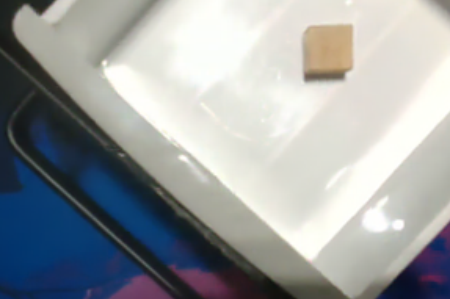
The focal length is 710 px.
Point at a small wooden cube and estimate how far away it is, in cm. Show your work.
Position in the image: (326, 36)
Endpoints: (328, 25), (328, 75)
Size in pixels = 75 - 25 = 50 px
Physical size: about 2.2 cm
Distance = focal length * physical size / size in pixels = 710 * 2.2 / 50 = 31.2 cm
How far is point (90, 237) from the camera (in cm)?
43.3
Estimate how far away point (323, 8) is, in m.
0.332
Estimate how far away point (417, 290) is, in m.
0.443
